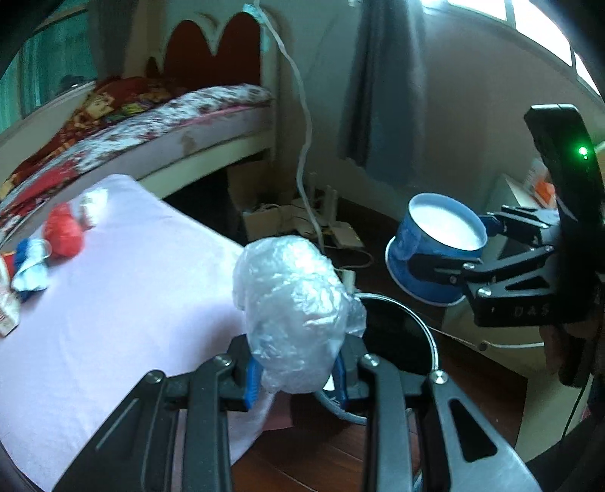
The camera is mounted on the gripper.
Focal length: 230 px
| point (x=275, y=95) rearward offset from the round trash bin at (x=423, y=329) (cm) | 44.9 |
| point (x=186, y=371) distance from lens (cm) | 13.5 |
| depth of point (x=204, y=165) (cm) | 72.4 |
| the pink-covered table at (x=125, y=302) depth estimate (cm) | 16.7 |
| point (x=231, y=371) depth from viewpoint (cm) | 7.4 |
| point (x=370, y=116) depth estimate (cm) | 55.9 |
